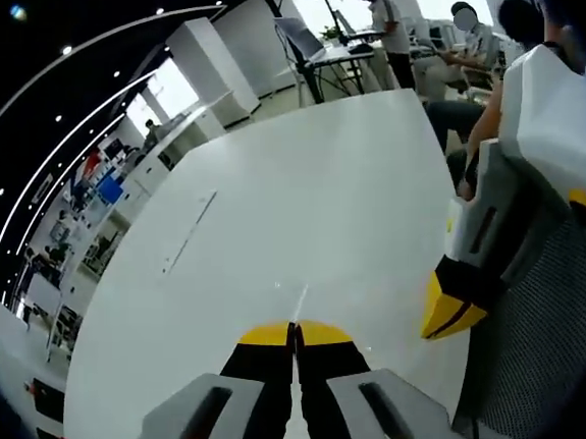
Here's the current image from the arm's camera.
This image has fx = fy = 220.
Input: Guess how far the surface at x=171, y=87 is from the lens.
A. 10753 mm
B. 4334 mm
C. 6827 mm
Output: B. 4334 mm
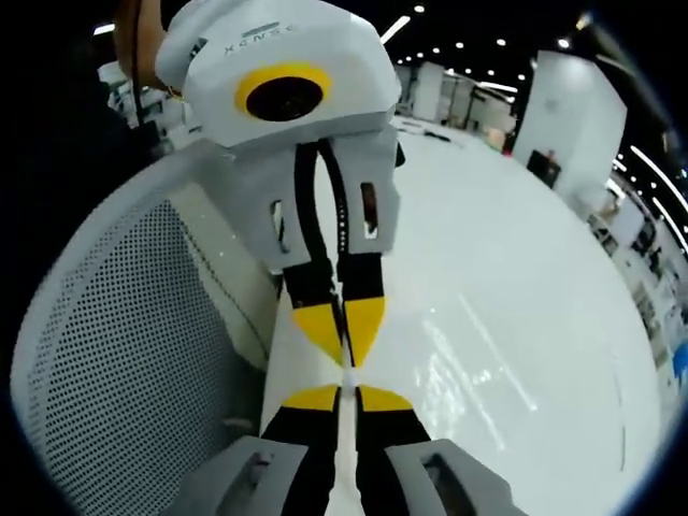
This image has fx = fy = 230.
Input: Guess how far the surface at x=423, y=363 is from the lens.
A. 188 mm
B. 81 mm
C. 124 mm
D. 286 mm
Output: A. 188 mm
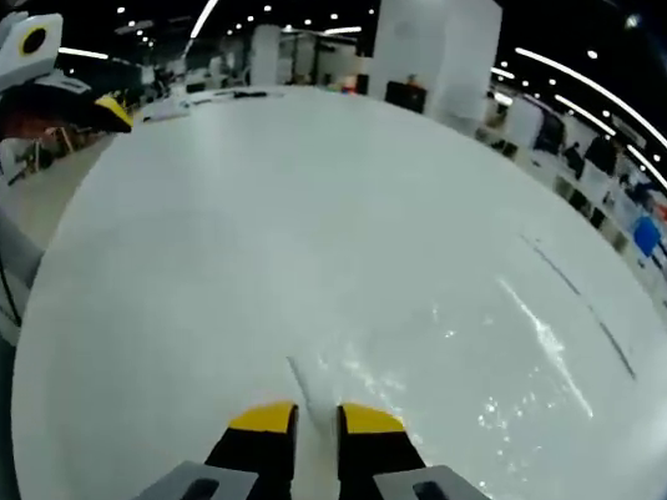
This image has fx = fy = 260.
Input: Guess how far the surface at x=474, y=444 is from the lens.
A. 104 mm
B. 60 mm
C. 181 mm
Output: A. 104 mm
